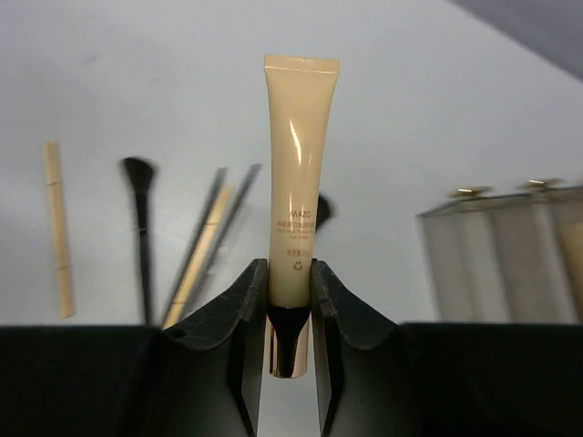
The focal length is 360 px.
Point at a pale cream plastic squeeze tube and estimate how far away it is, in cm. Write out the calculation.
Position in the image: (299, 173)
Opposite edges: (301, 57), (301, 375)
Apparent size = 375 − 57 = 318 px
Physical size ≈ 11.0 cm
Distance = focal length × physical size / apparent size = 360 × 11.0 / 318 = 12.5 cm
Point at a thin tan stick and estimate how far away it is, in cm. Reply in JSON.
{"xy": [57, 228], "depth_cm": 30.2}
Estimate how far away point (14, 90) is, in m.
0.317
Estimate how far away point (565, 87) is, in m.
0.442
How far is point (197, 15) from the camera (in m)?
0.365
